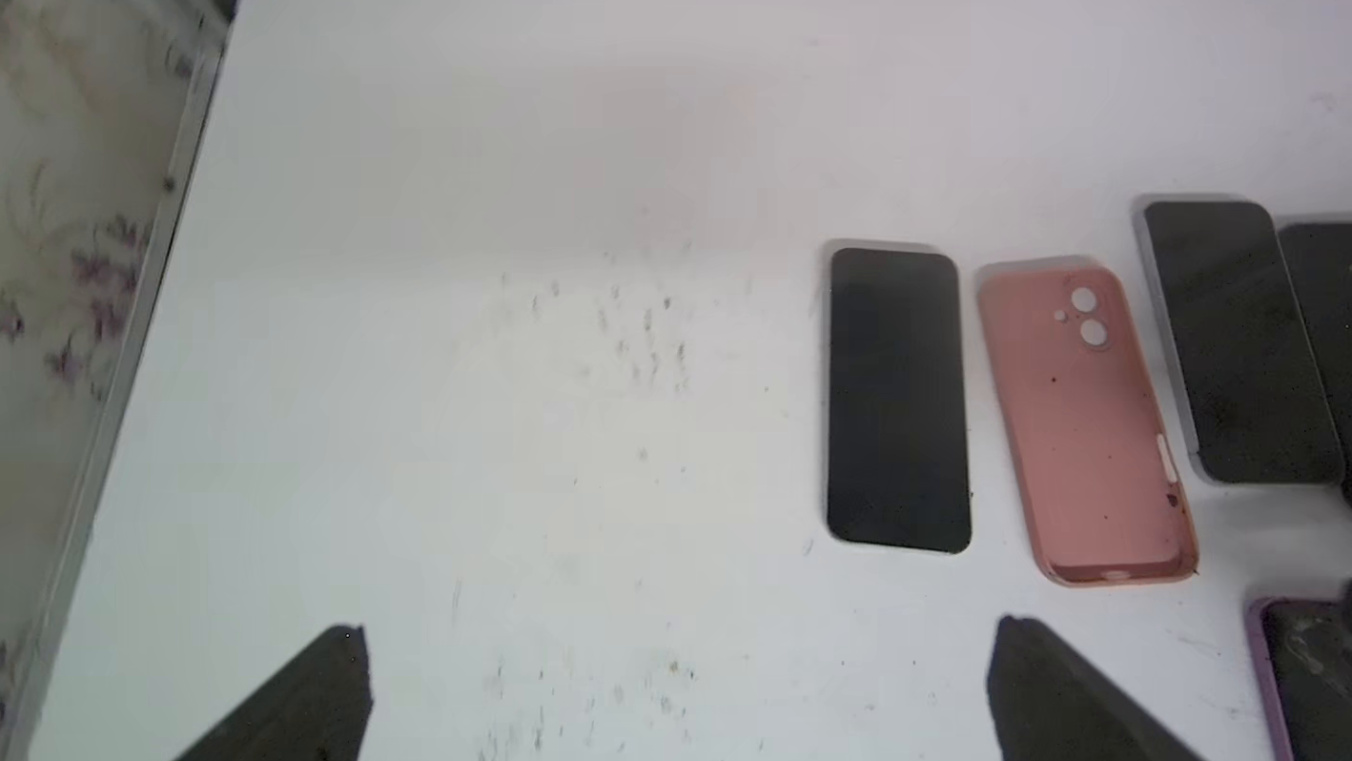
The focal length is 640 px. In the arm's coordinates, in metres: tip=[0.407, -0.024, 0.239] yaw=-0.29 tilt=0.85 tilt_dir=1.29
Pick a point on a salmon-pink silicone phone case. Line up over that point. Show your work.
Salmon-pink silicone phone case: pixel (1087, 435)
Spot straight below the gripper: (687, 603)
Error right in the image ≈ 0.205 m
Error up in the image ≈ 0.071 m
Image right, in the arm's axes = (cos(yaw), sin(yaw)) = (cos(-0.29), sin(-0.29)) = (0.958, -0.286)
Image up, in the arm's axes = (-sin(yaw), cos(yaw)) = (0.286, 0.958)
Move = error right × image right + error up × image up = 0.205 × (0.958, -0.286) + 0.071 × (0.286, 0.958) = (0.217, 0.009) m
Target = tip + move = (0.407, -0.024) + (0.217, 0.009) = (0.624, -0.015) m
Length of the move = √(0.217² + 0.009²) = 0.217 m
Lined up to begin with (within 0.02 m)? 0.217 ≥ 0.02, so no
